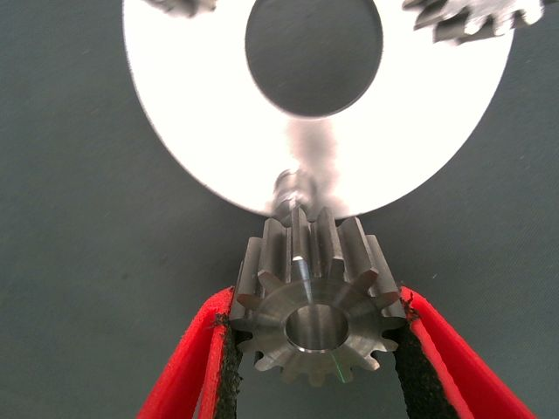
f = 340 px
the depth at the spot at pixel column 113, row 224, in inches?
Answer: Approximately 6.4 inches.
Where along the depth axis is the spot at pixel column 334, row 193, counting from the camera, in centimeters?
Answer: Close to 14.6 centimeters.
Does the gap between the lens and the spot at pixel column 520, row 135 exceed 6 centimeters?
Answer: Yes.
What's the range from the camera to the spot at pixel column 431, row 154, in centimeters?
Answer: Roughly 14.0 centimeters.
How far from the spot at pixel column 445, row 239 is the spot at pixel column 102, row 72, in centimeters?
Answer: It comes to 16.7 centimeters.
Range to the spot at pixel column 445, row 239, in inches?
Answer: I'd say 6.2 inches.
